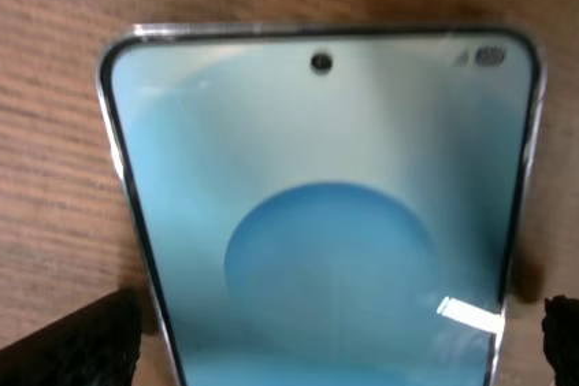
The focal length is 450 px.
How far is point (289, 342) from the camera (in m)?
0.095
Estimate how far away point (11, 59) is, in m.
0.074
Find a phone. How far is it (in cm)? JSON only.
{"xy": [320, 145], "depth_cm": 8.1}
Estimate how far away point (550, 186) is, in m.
0.090
